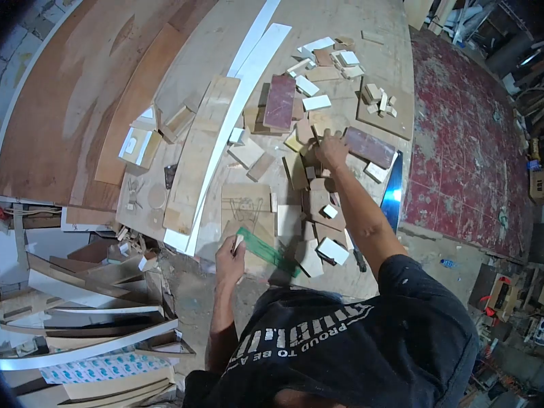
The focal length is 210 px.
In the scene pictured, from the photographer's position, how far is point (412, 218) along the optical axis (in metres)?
1.253

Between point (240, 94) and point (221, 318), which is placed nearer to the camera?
point (221, 318)

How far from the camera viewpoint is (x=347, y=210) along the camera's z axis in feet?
1.442

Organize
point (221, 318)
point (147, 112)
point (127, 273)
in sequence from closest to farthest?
point (221, 318) → point (147, 112) → point (127, 273)

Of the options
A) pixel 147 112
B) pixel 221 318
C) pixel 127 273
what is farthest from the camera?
pixel 127 273

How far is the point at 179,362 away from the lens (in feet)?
4.475

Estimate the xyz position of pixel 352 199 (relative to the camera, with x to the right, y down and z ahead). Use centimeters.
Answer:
(17.2, -1.1, 42.3)

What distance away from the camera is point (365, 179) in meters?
0.696

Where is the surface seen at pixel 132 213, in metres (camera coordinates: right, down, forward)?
(-0.579, 0.034, 0.728)

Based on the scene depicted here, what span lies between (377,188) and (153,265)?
62.02 inches

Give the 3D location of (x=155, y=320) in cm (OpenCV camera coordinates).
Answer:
(-96.5, 93.8, 131.5)

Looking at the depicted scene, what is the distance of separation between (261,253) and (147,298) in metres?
1.321

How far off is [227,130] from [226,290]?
0.527 m

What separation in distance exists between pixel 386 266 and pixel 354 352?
15.1cm

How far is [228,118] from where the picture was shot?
2.285 feet

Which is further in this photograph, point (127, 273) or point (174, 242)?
point (127, 273)

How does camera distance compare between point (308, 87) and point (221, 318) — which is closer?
point (221, 318)

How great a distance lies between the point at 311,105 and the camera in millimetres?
694

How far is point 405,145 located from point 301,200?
1.609 ft

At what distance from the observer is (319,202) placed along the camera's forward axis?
26.59 inches

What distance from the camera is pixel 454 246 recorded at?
4.224 feet

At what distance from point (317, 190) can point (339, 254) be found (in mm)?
226

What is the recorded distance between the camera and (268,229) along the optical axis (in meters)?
0.700
